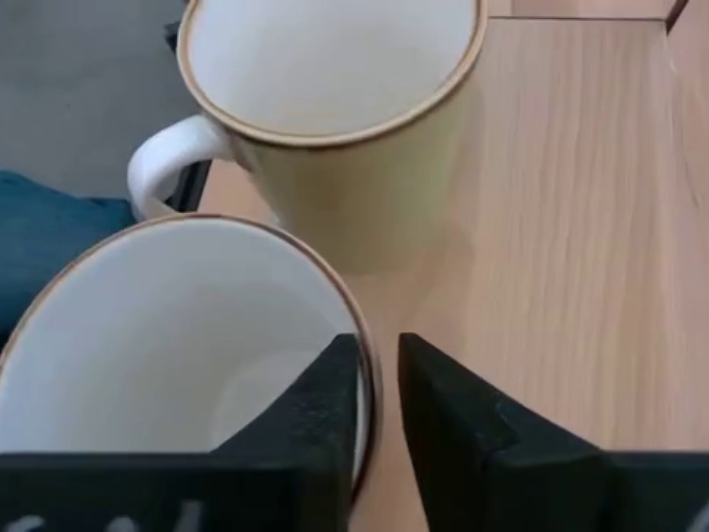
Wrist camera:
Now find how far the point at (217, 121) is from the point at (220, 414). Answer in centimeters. 9.0 cm
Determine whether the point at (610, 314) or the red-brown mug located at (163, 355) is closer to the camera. the red-brown mug located at (163, 355)
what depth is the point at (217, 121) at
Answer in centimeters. 13.4 cm
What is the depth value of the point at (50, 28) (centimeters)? 177.7 cm
